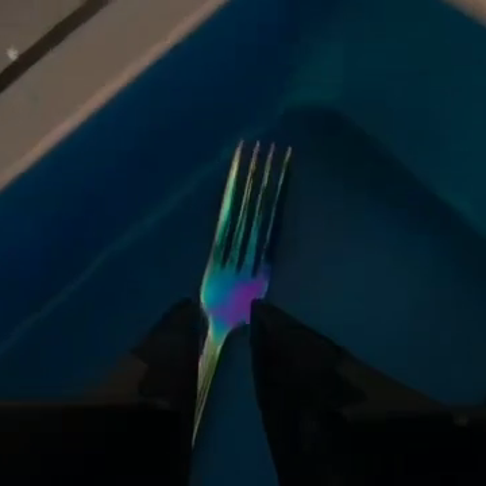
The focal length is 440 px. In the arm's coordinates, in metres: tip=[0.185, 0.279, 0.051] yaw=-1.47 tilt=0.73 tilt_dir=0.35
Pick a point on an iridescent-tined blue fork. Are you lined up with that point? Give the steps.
Iridescent-tined blue fork: pixel (235, 250)
Where the gripper would land if lowered straight down: (257, 352)
Gap right in the image ≈ -0.006 m
Gap up in the image ≈ 0.040 m
Image right, in the arm's axes = (cos(yaw), sin(yaw)) = (cos(-1.47), sin(-1.47)) = (0.101, -0.995)
Image up, in the arm's axes = (-sin(yaw), cos(yaw)) = (0.995, 0.101)
Move = gap right × image right + gap up × image up = -0.006 × (0.101, -0.995) + 0.040 × (0.995, 0.101) = (0.039, 0.010) m
New position = tip + move = (0.185, 0.279) + (0.039, 0.010) = (0.224, 0.289) m
Distance to move = √(0.039² + 0.010²) = 0.040 m
Lined up (within 0.02 m)? 0.040 ≥ 0.02, so no
